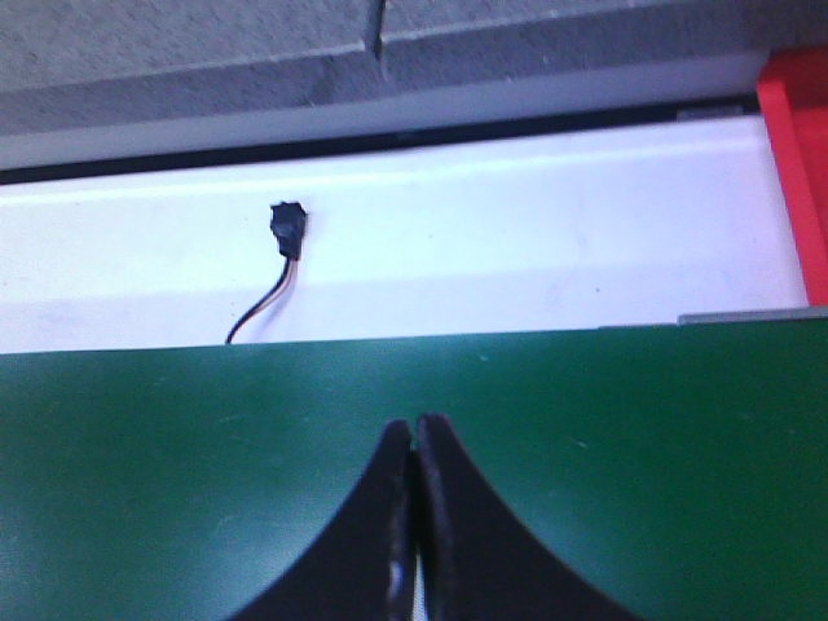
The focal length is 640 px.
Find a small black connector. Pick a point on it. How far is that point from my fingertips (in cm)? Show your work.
Where the fingertips would meet: at (426, 470), depth ~ 11.7 cm
Small black connector: at (289, 220), depth ~ 42.1 cm
Forward = object depth - fingertip depth = 42.1 - 11.7 = 30.4 cm
Right of the fingertips ~ -8.3 cm
Down from the fingertips ~ -8.1 cm
Distance = sqrt(forward**2 + right**2 + down**2) = sqrt(30.4**2 + (-8.3)**2 + (-8.1)**2) = 32.5 cm
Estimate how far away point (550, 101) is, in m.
0.41
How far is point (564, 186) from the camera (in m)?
0.40
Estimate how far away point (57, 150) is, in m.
0.49
